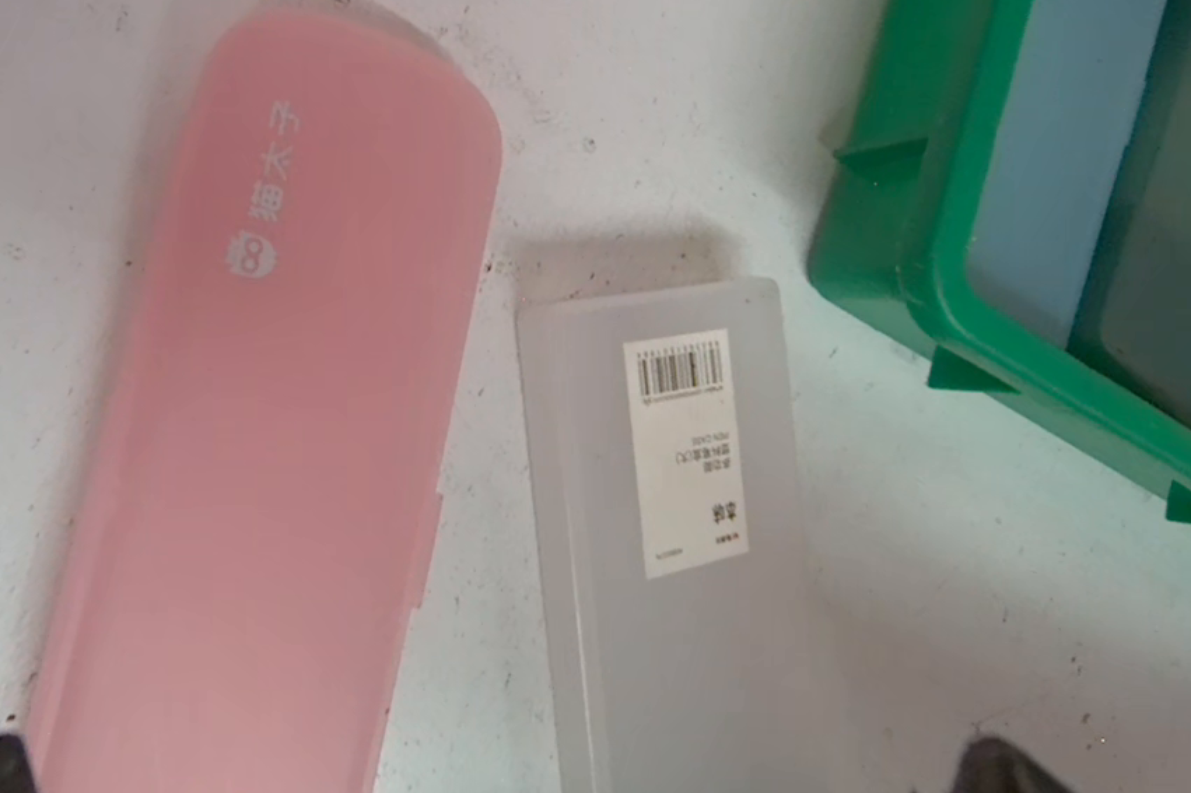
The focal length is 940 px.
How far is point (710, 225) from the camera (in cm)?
27.7
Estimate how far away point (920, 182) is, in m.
0.241
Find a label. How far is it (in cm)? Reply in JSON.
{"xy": [682, 371], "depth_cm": 26.4}
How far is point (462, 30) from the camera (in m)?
0.249
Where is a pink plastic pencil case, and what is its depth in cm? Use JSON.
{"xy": [244, 581], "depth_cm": 19.9}
